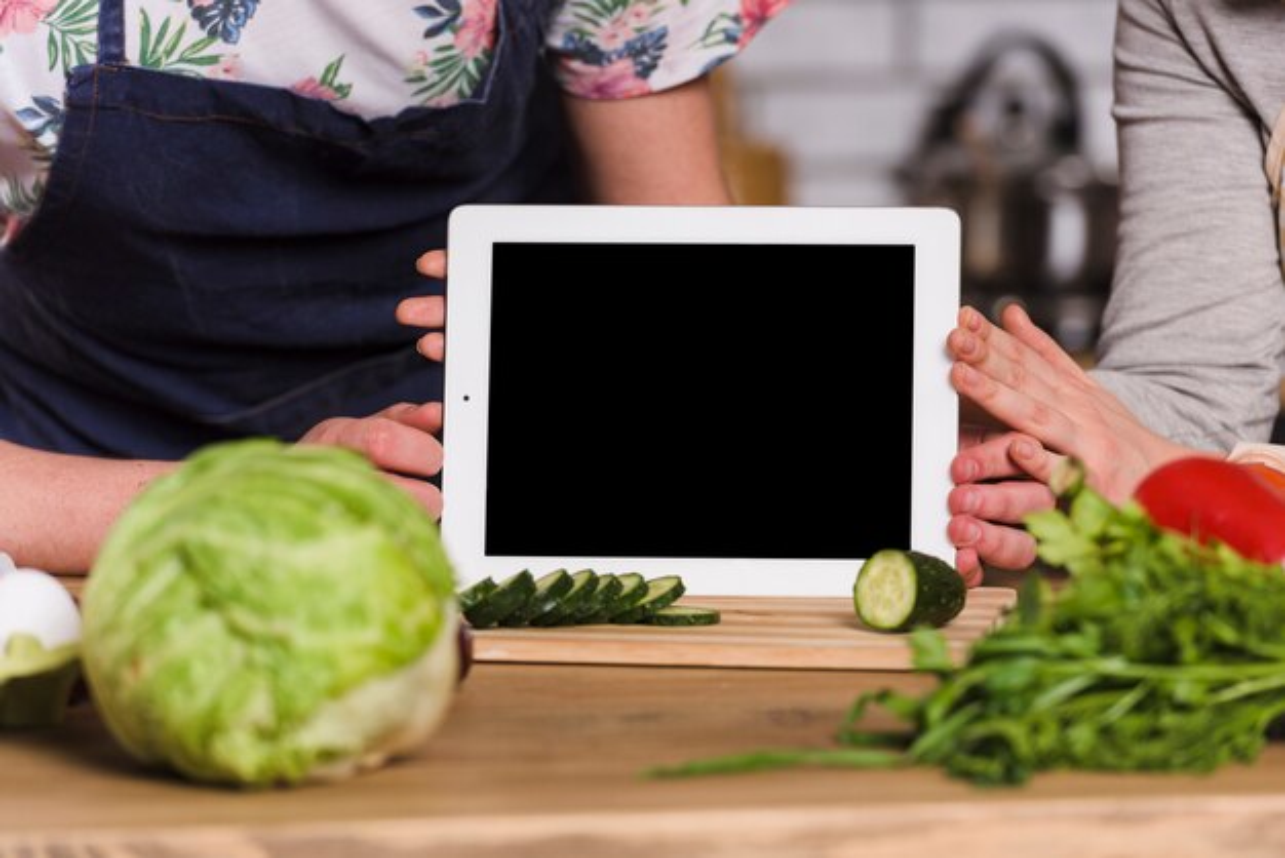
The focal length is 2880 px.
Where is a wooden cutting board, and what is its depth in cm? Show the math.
Position in the image: (746, 637)
Edge pixels: (475, 649), (1013, 604)
Apparent size = sqrt((1013 - 475)^2 + (649 - 604)^2) = 540 px
Physical size: about 24.5 cm
Depth = focal length * physical size / apparent size = 2880 * 24.5 / 540 = 130.7 cm
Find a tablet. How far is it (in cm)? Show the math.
Position in the image: (696, 391)
Edge pixels: (446, 399), (947, 386)
Apparent size = sqrt((947 - 446)^2 + (399 - 386)^2) = 501 px
Physical size: about 25.5 cm
Depth = focal length * physical size / apparent size = 2880 * 25.5 / 501 = 146.6 cm
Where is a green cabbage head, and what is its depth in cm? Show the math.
Position in the image: (271, 616)
Edge pixels: (87, 633), (452, 604)
Apparent size = sqrt((452 - 87)^2 + (633 - 604)^2) = 366 px
Physical size: about 13.2 cm
Depth = focal length * physical size / apparent size = 2880 * 13.2 / 366 = 103.9 cm
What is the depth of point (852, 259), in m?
1.477
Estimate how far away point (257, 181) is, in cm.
165.1
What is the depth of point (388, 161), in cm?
167.9
